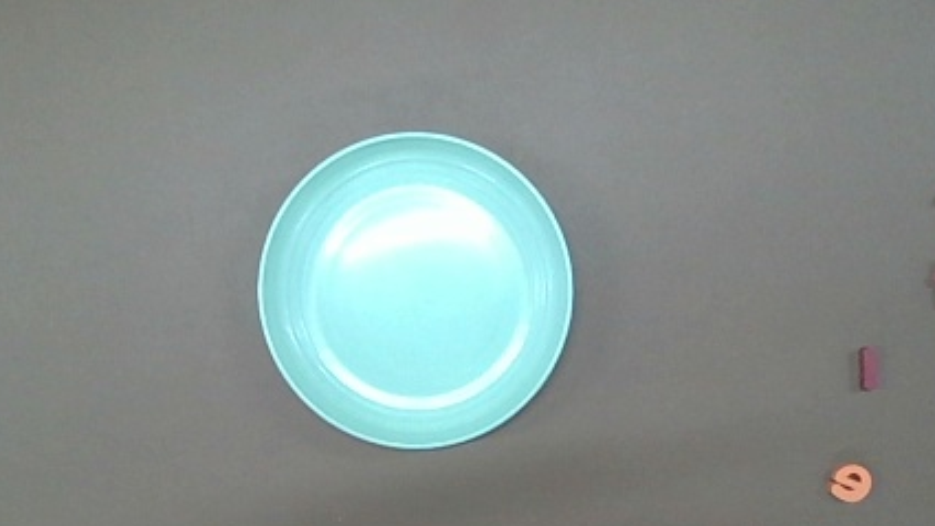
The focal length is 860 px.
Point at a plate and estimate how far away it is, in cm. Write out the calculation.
Position in the image: (414, 260)
Edges: (414, 133), (414, 447)
Span in the image = 447 − 133 = 314 px
Actual span ≈ 19.7 cm
Distance from the camera = focal length × actual span / span in the image = 860 × 19.7 / 314 = 54.0 cm
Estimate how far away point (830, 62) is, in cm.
53.9
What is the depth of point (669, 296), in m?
0.56
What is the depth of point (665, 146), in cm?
54.7
